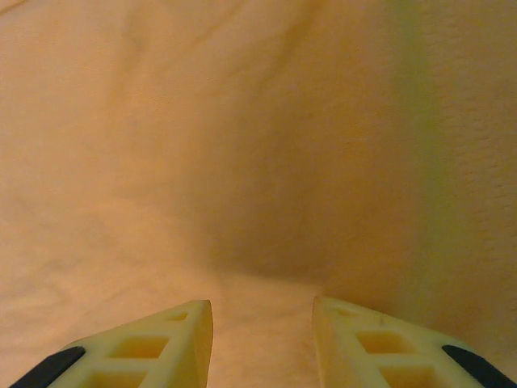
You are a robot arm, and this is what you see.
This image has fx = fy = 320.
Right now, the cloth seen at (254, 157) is 5 cm from the gripper tips.
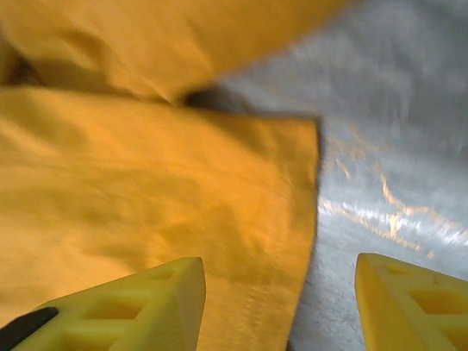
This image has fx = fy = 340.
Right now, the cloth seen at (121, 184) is 12 cm from the gripper tips.
